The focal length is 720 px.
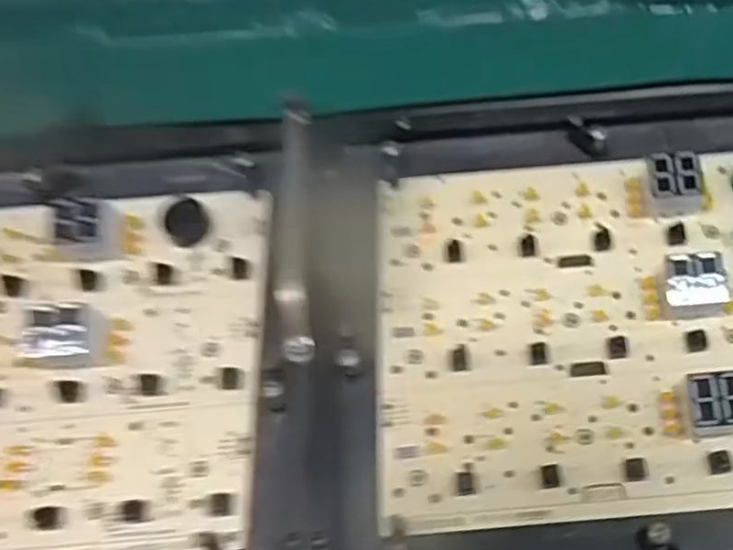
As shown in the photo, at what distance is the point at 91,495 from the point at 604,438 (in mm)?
211

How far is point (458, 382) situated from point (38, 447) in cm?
17.8

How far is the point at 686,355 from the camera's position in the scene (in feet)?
0.945

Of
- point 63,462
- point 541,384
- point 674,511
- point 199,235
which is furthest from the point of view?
point 199,235

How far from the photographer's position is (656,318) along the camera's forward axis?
299 mm

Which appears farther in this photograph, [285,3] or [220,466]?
[285,3]

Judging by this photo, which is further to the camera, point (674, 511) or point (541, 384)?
point (541, 384)

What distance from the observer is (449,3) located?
396 mm

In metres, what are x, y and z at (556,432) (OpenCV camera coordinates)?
(0.079, 0.066, 0.288)

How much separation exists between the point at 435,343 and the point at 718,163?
162 millimetres

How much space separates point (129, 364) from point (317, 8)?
21.2 centimetres

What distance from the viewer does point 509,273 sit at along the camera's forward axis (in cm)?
32.5

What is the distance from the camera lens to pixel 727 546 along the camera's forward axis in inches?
9.80

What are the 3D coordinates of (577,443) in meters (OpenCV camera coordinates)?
(0.087, 0.070, 0.284)

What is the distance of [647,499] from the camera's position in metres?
0.267

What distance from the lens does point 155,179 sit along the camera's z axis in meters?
0.389

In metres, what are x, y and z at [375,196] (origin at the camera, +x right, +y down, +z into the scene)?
(0.006, -0.037, 0.354)

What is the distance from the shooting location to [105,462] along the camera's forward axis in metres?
0.324

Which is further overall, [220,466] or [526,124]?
[526,124]

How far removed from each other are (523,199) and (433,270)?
5.7cm

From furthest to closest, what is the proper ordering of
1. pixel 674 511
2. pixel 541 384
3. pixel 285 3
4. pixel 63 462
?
pixel 285 3 > pixel 63 462 > pixel 541 384 > pixel 674 511

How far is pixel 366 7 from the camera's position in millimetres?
406

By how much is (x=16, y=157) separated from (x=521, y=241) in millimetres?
251
